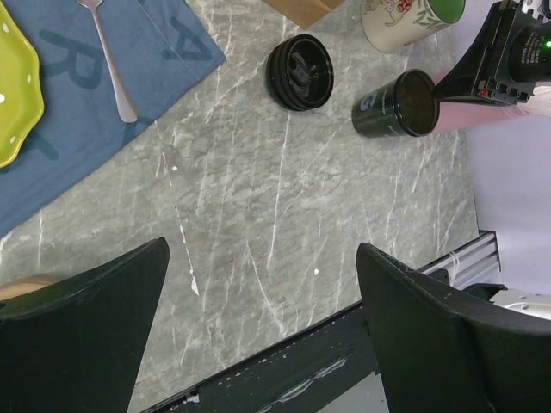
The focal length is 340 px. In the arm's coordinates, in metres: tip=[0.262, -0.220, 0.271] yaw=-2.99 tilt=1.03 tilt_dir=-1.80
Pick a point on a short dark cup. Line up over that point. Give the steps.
Short dark cup: at (299, 68)
Where the gripper would land: (145, 231)
Gap right in the image ≈ 0.173 m
Gap up in the image ≈ 0.209 m
Image right, in the arm's axes = (cos(yaw), sin(yaw)) = (cos(-2.99), sin(-2.99)) = (-0.989, -0.151)
Image up, in the arm's axes = (-sin(yaw), cos(yaw)) = (0.151, -0.989)
Move = gap right · image right + gap up · image up = 0.173 · (-0.989, -0.151) + 0.209 · (0.151, -0.989) = (-0.140, -0.233) m
Goal = tip + move = (0.262, -0.220) + (-0.140, -0.233) = (0.122, -0.453) m
Distance to move = √((-0.140)² + (-0.233)²) = 0.272 m
Lined up before moving (within 0.02 m)? 0.272 ≥ 0.02, so no
